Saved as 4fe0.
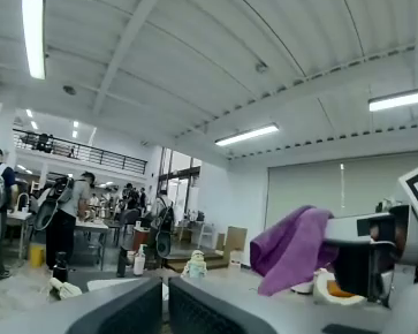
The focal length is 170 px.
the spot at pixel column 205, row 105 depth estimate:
2.8 meters
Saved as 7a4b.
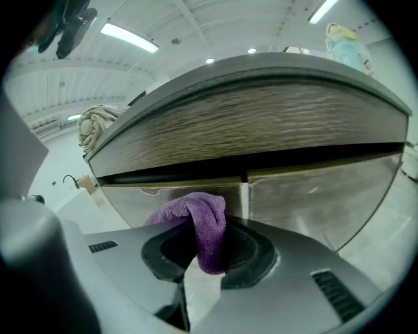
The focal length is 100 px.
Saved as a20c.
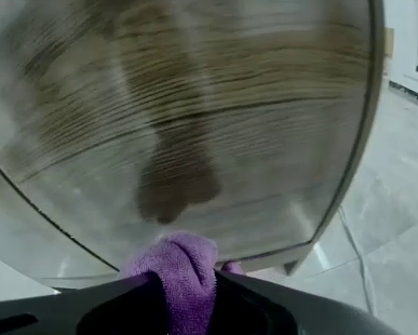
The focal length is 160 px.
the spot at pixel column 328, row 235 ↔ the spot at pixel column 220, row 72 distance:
0.6 meters
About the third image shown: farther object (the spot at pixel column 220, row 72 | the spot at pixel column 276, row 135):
The spot at pixel column 276, row 135
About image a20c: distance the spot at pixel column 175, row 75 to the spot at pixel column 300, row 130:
0.1 meters
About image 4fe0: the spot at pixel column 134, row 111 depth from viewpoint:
2.9 meters
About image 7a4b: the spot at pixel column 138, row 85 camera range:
2.3 meters
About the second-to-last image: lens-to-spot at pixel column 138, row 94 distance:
2.7 meters
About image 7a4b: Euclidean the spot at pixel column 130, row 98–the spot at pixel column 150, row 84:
1.1 meters
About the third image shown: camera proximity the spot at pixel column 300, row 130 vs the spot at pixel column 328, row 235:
The spot at pixel column 300, row 130
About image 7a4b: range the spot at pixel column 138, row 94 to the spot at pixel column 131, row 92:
0.3 meters
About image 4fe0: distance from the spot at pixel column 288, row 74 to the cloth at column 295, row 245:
2.4 meters
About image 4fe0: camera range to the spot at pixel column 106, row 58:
1.8 meters
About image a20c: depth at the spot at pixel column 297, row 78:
0.1 meters
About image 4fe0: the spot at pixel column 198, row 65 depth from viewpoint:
2.0 meters
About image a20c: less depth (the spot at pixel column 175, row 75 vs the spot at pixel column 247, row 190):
The spot at pixel column 175, row 75
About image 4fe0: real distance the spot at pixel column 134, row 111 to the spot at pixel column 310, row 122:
3.1 meters
